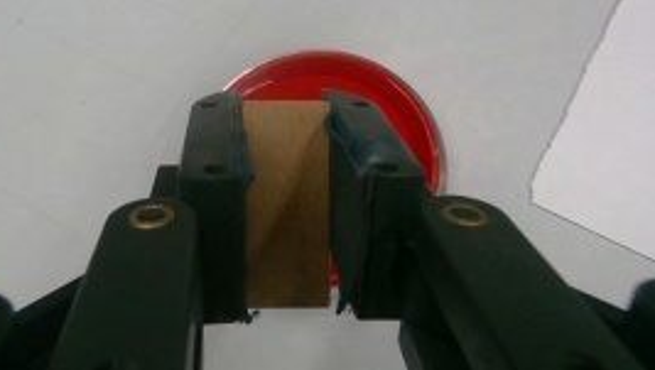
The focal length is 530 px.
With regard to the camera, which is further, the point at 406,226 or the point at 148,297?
the point at 406,226

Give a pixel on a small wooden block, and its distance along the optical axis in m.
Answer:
(288, 202), 0.098 m

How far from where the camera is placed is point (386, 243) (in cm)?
8.4

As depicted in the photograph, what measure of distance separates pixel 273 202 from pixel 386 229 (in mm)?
24

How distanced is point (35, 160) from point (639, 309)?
0.180 metres

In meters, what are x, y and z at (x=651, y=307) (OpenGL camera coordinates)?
(0.037, -0.014, -0.068)

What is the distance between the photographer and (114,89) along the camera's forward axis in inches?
7.29

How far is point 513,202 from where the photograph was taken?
0.175 meters

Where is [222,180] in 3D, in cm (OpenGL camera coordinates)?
(-1.5, 0.1, -7.4)

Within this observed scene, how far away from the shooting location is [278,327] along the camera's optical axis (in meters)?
0.164

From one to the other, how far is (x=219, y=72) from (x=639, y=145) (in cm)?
13.8

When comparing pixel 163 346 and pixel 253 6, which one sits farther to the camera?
pixel 253 6

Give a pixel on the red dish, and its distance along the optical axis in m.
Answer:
[401,109], 0.169 m

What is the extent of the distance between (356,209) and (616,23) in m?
0.152

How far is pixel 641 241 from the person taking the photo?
17.2cm

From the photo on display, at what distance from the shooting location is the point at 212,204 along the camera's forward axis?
75 mm

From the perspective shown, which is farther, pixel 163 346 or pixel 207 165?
pixel 207 165

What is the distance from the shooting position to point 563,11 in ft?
0.633

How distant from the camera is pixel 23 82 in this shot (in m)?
0.186
